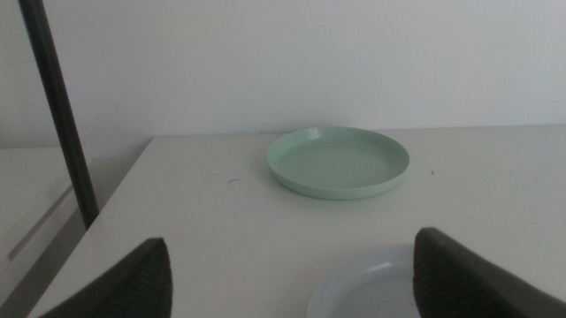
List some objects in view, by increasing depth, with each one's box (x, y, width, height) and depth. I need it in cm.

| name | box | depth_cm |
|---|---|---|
| white plate | [307, 245, 113, 73] | 34.2 |
| black metal pole | [19, 0, 80, 229] | 35.6 |
| green plate | [266, 127, 143, 73] | 55.0 |

